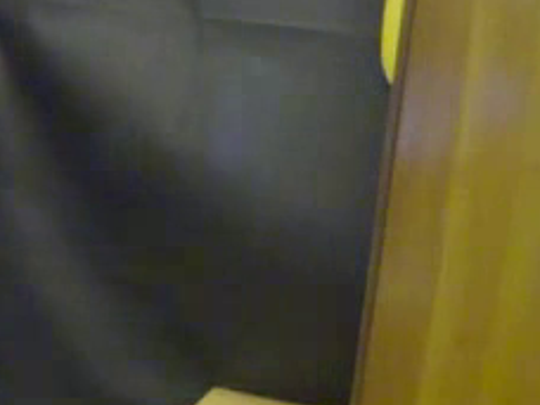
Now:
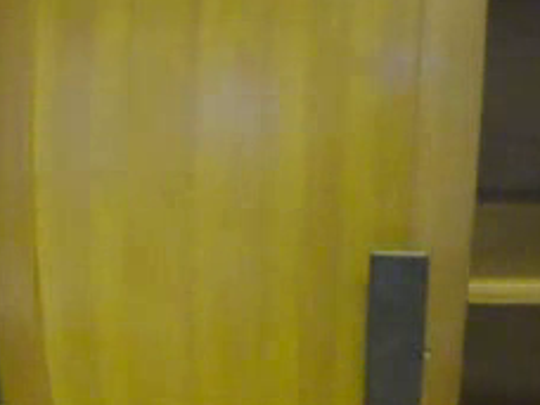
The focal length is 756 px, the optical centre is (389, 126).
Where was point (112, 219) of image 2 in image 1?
[526, 211]
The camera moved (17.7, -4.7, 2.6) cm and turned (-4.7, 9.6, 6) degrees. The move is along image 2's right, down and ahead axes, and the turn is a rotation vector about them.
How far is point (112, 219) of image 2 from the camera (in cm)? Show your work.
Same point in image 1: (526, 211)
Lens distortion: too large to triangulate
Depth ≈ 43.2 cm
